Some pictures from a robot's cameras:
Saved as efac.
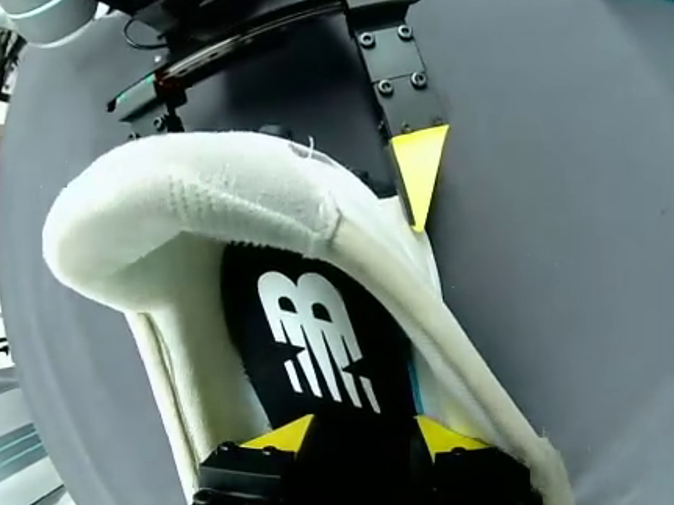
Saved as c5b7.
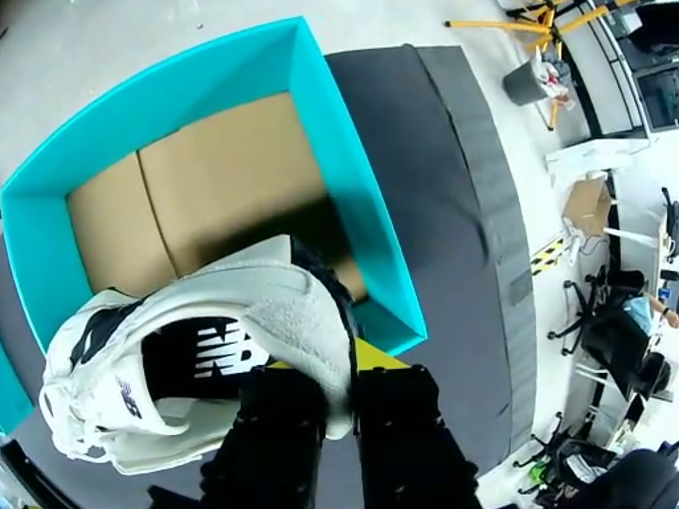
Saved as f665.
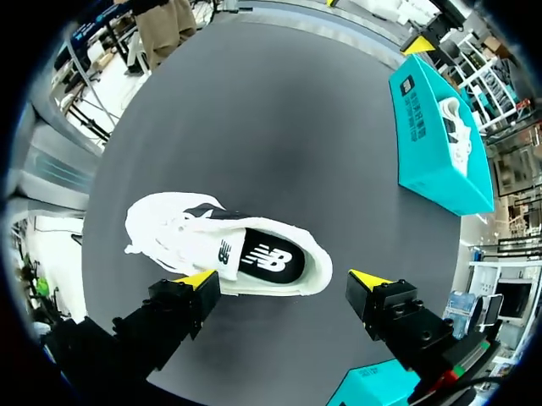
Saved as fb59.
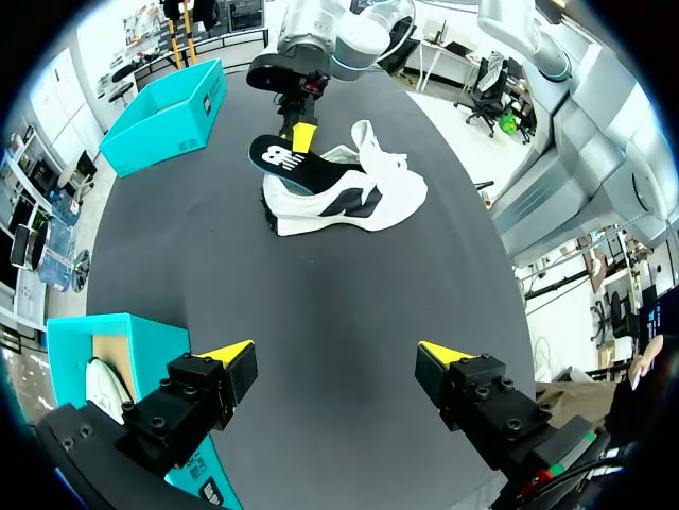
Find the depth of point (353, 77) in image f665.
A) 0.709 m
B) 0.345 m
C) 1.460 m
B
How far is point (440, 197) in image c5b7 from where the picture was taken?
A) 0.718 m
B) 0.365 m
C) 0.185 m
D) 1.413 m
B
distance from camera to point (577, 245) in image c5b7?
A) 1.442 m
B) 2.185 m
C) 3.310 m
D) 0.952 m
A
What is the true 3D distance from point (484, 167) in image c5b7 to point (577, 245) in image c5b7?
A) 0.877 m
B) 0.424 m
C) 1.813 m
C
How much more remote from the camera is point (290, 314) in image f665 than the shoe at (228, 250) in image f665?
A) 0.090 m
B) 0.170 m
A
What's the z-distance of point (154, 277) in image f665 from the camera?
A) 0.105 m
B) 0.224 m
B
